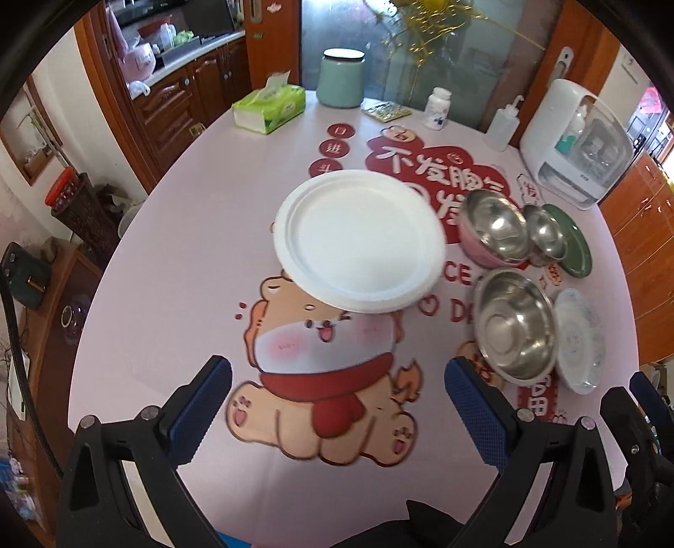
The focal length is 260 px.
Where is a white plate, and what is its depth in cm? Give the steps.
Pixel: (358, 240)
Opposite edges: (276, 213), (442, 268)
Span in pixels = √((442 - 276)² + (268 - 213)²) = 175 px
Actual span ≈ 23.2 cm
Distance from the camera = focal length · actual span / span in pixels = 260 · 23.2 / 175 = 34.5 cm
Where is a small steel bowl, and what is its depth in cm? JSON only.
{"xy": [545, 235], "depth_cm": 33.1}
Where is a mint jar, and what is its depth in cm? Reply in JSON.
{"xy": [340, 78], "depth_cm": 42.8}
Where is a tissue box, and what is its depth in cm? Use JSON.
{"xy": [269, 107], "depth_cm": 40.2}
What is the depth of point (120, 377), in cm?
23.9
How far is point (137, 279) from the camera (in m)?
0.298
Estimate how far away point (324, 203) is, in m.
0.365
